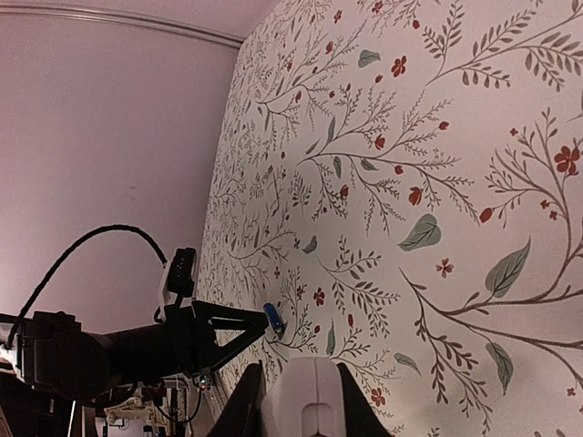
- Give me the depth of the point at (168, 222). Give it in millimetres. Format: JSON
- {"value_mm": 784}
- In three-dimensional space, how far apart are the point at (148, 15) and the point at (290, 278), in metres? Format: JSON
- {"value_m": 0.758}
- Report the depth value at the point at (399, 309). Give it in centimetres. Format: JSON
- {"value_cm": 18.2}
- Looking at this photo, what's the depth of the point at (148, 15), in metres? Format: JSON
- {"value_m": 0.630}
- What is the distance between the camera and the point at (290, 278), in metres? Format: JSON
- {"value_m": 0.321}
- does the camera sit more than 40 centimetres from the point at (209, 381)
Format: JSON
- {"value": true}
